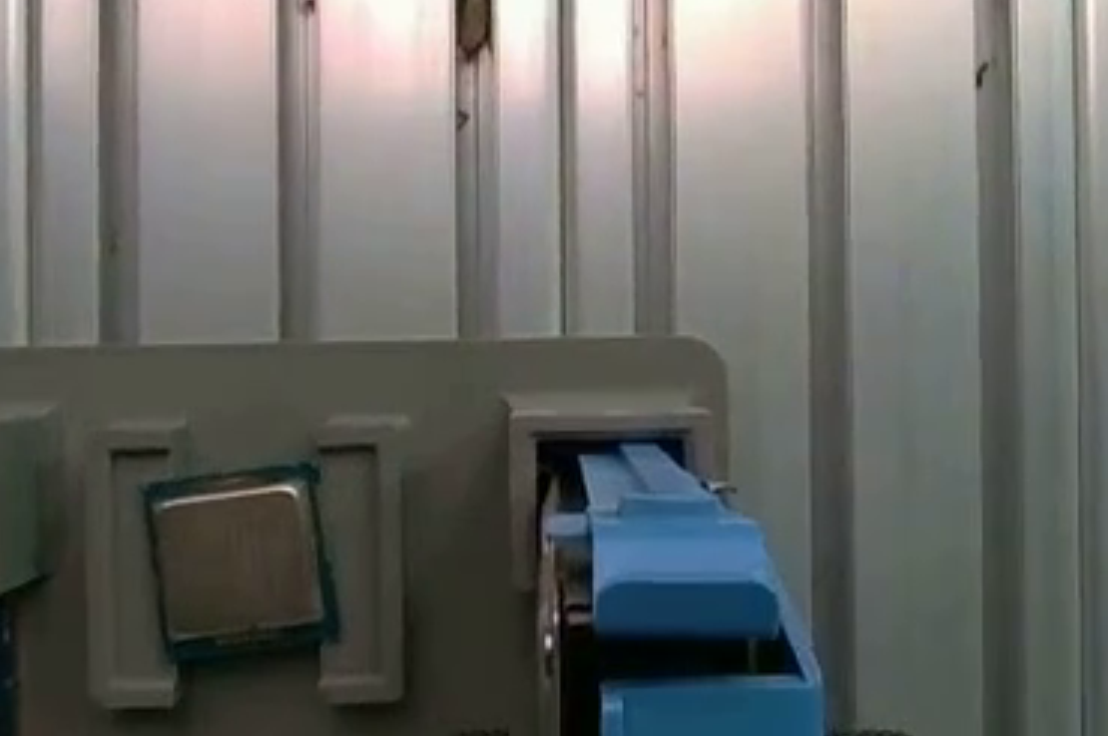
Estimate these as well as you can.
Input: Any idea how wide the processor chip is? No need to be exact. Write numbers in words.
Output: three centimetres
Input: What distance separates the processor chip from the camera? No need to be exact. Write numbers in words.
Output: twenty-four centimetres
